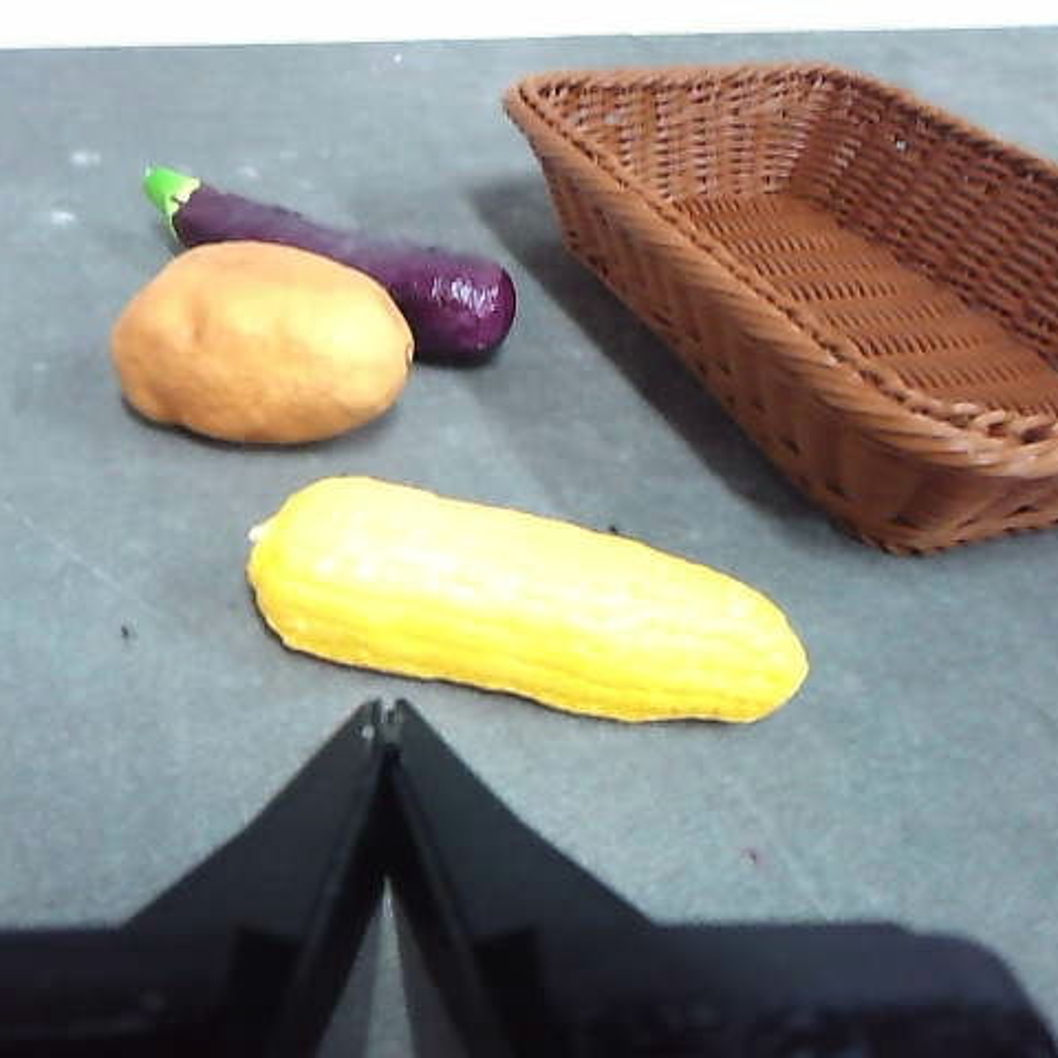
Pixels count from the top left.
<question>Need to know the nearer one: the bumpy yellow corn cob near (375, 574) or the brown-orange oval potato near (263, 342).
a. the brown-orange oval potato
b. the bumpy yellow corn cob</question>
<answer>b.</answer>
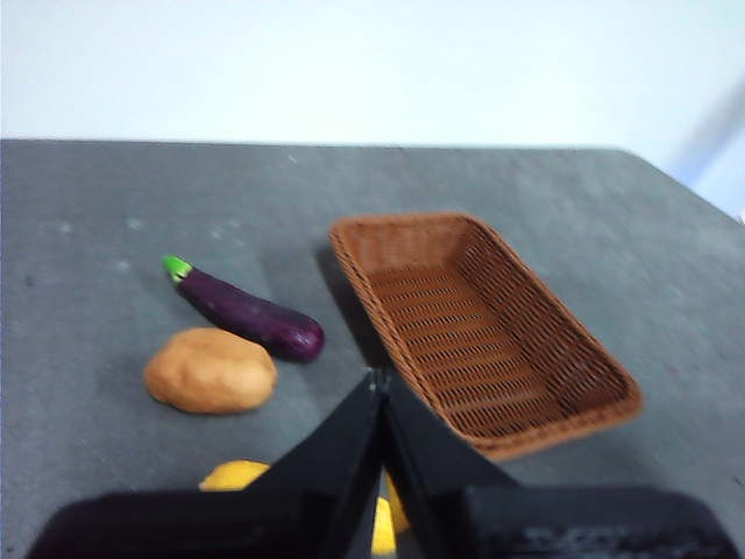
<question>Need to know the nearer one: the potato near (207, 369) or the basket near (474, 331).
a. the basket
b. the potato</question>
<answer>b.</answer>
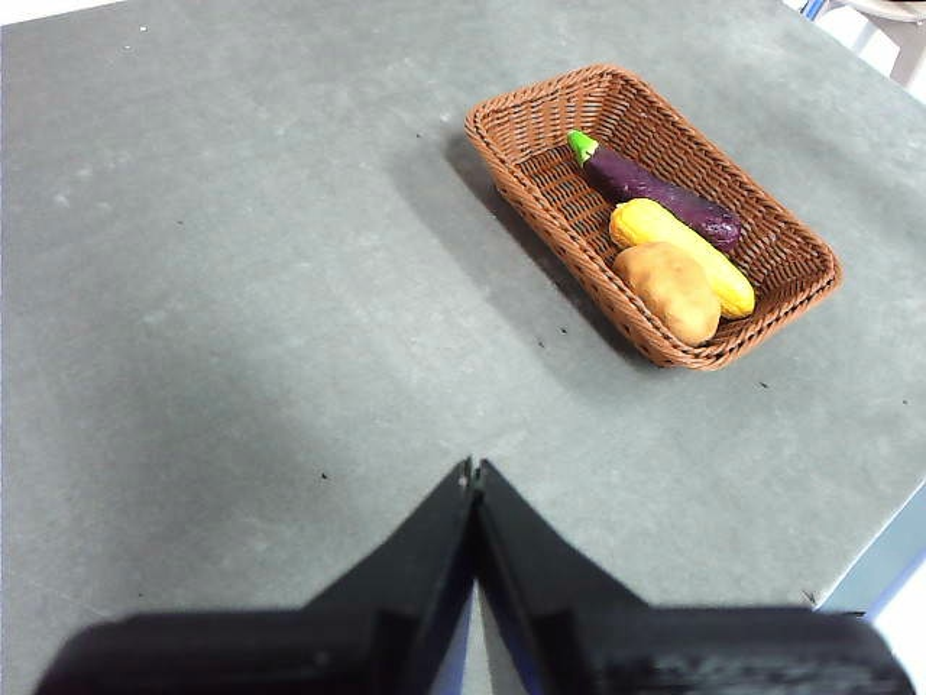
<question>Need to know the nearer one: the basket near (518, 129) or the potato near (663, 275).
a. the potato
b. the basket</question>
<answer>a.</answer>
